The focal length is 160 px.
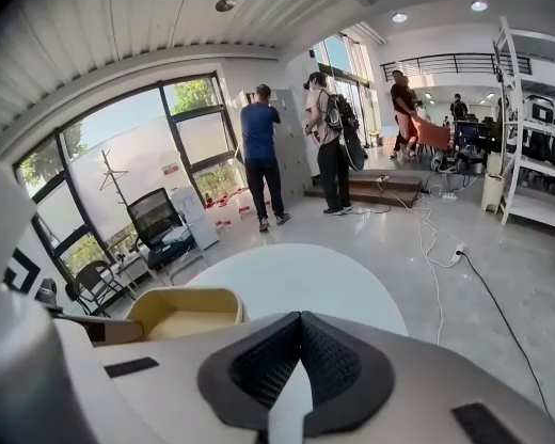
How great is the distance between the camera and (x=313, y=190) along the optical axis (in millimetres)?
2672

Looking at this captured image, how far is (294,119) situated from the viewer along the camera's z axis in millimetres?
2446

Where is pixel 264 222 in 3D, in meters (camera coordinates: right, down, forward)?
(-0.168, 0.006, 2.029)

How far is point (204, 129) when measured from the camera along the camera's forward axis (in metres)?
2.423

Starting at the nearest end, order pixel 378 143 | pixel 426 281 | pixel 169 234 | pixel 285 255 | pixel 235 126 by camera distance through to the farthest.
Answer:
pixel 285 255 < pixel 426 281 < pixel 169 234 < pixel 235 126 < pixel 378 143

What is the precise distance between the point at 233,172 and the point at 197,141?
0.782m

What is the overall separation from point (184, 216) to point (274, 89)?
88.46 inches

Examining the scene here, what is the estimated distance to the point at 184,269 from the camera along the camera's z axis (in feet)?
5.984

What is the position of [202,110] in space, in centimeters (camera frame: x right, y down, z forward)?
(-125.1, -178.6, 229.5)

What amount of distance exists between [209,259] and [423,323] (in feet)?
6.633

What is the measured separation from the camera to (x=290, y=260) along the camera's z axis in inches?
13.53

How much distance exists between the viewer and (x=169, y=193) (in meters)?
1.828

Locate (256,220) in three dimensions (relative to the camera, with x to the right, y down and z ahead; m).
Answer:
(-0.313, -0.026, 2.436)

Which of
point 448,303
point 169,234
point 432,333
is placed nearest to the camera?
point 432,333

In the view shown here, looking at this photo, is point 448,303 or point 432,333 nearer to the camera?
point 432,333

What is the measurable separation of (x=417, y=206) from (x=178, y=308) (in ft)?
7.102

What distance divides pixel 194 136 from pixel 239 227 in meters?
1.650

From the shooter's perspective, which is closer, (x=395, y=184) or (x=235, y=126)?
(x=395, y=184)

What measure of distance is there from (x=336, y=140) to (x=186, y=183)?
73.80 inches

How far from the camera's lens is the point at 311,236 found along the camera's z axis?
1609 mm

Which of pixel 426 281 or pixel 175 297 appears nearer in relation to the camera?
pixel 175 297

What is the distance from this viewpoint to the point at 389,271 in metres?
0.895

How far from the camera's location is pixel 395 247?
1062mm
